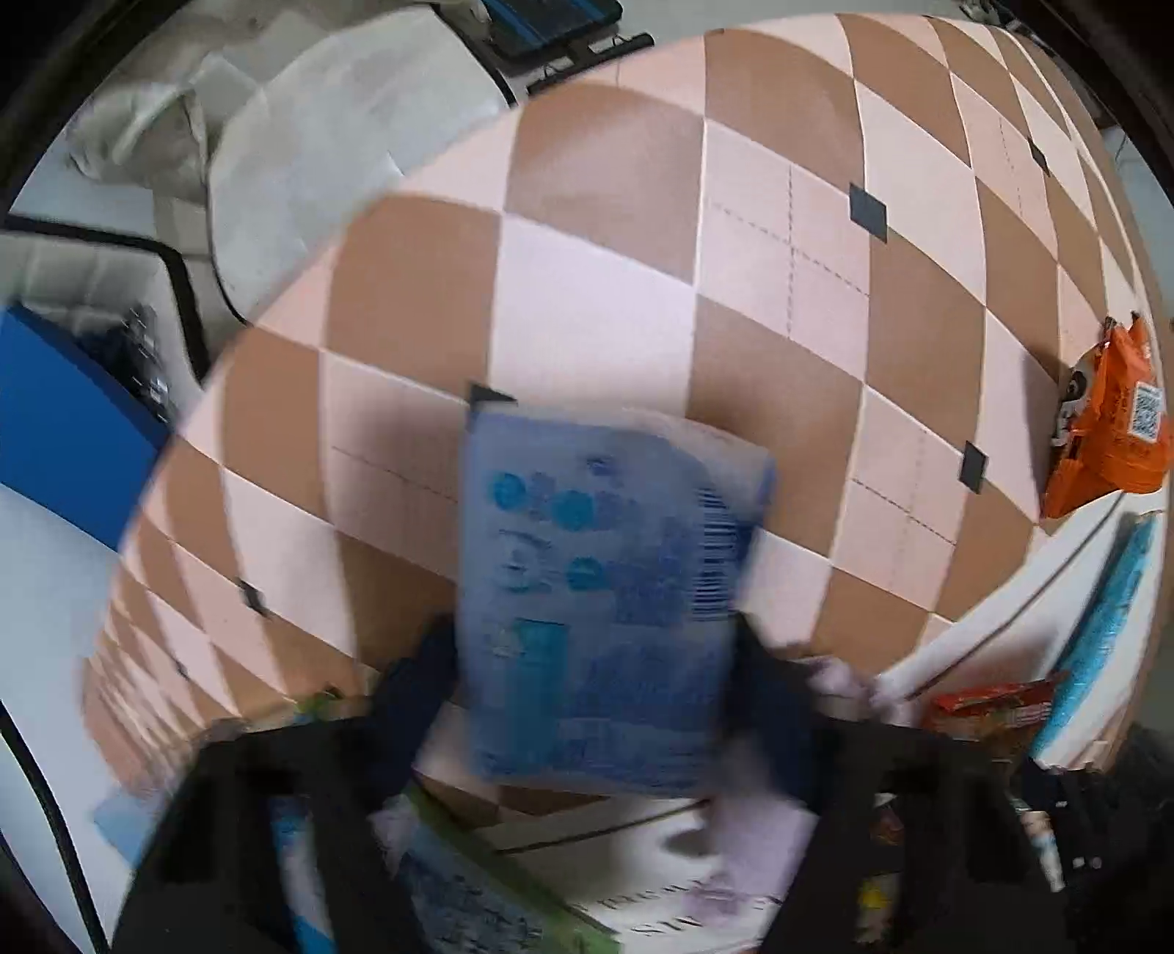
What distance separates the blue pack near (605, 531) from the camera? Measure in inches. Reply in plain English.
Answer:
The camera is separated from the blue pack near (605, 531) by 3 inches.
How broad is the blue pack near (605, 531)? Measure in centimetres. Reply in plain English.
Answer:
The real-world width of the blue pack near (605, 531) is close to 6 centimetres.
